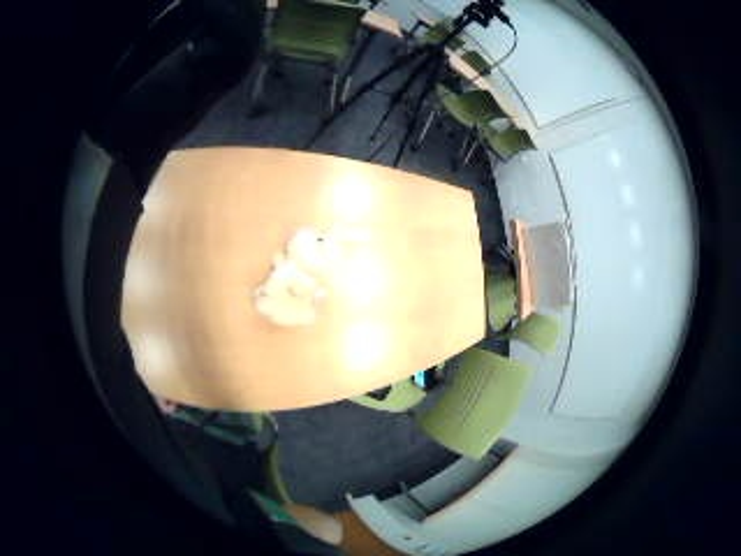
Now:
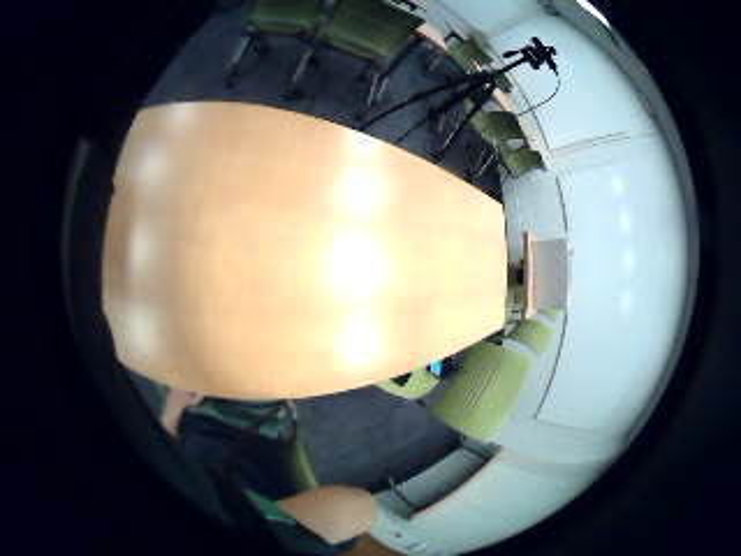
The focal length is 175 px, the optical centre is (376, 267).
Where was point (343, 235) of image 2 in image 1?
[228, 263]
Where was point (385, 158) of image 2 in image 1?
[278, 168]
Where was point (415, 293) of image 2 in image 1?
[326, 316]
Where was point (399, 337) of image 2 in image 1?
[311, 365]
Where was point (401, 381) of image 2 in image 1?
[380, 395]
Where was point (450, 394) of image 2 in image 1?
[440, 406]
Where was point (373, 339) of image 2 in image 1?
[278, 367]
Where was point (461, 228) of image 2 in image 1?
[399, 227]
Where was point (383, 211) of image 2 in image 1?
[272, 229]
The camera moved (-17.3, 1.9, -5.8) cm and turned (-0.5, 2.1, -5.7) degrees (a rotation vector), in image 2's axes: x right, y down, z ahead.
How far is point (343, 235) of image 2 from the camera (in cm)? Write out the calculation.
Same point in image 1: (228, 263)
Lens distortion: too large to triangulate
Estimated depth ≈ 25.6 cm
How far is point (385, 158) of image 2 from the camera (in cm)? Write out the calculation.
Same point in image 1: (278, 168)
Lens distortion: too large to triangulate
Estimated depth ≈ 29.4 cm
